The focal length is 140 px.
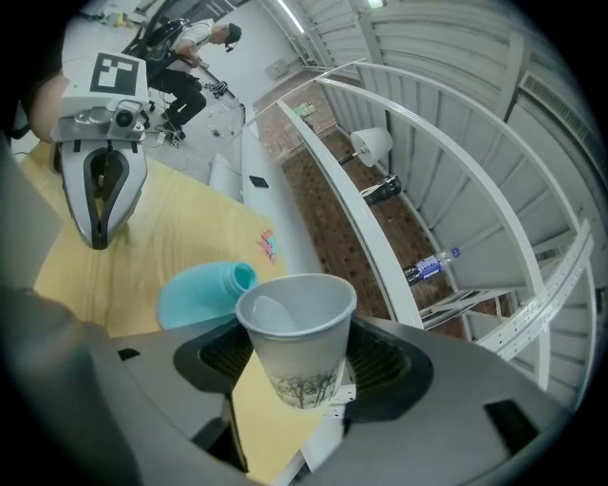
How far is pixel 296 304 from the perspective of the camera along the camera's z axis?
101mm

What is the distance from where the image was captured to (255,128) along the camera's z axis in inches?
101.58

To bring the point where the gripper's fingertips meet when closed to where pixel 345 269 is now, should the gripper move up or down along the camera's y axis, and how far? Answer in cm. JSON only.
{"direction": "down", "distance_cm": 12.8}

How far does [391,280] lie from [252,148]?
125.9cm

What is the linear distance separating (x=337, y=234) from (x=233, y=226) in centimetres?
89.5

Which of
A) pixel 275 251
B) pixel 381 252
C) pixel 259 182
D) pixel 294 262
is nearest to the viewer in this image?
pixel 381 252

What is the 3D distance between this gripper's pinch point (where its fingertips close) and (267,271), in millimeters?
256

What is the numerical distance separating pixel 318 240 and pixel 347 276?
0.366 meters

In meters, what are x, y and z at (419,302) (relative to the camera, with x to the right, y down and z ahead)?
(0.727, 0.358, 0.695)

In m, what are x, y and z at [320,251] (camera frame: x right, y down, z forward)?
(0.159, 0.058, 1.123)

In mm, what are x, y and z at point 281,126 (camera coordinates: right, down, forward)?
(-316, -1979, 2022)

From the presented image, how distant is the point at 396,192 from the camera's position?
48.4 centimetres

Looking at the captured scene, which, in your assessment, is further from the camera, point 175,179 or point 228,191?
point 228,191

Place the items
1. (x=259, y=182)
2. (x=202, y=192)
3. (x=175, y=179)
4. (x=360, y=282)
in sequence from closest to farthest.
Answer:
(x=175, y=179) < (x=202, y=192) < (x=259, y=182) < (x=360, y=282)

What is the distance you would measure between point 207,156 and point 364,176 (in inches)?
67.65

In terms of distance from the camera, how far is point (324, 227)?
1.168 meters

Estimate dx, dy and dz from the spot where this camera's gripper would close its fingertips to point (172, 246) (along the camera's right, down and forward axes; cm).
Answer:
(-18.6, -4.9, 6.8)

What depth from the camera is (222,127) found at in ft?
6.237

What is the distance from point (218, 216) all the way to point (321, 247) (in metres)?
0.915

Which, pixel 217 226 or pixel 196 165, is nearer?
pixel 217 226

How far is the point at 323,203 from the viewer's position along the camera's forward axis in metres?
1.237

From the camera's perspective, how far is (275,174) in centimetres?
115.9

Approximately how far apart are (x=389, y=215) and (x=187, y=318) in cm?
114.9

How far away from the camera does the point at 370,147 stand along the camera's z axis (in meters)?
0.597

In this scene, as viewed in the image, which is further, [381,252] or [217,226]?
[381,252]

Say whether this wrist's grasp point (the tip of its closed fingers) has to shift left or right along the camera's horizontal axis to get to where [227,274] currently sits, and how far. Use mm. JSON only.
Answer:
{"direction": "left", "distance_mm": 46}

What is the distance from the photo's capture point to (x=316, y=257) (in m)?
1.047
